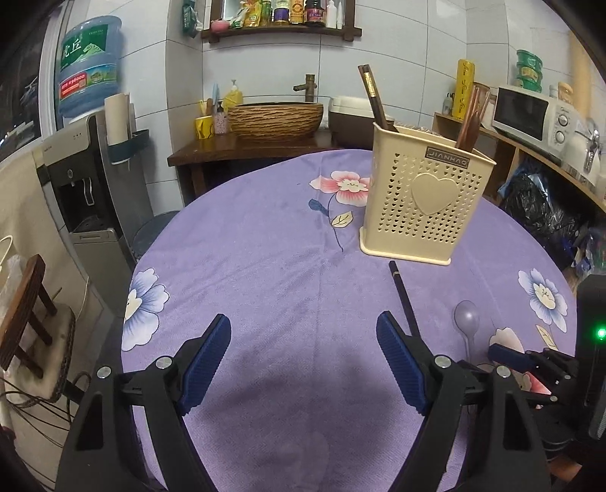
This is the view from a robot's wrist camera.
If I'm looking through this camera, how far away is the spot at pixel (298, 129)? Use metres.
Somewhere near 0.743 m.
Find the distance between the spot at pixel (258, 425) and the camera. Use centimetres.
13.3 cm, roughly.
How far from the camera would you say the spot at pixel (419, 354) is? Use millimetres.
The depth is 76 mm.
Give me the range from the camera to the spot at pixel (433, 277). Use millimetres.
About 258 mm.
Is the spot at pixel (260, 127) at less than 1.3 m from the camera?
Yes
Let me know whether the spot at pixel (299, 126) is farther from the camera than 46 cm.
Yes
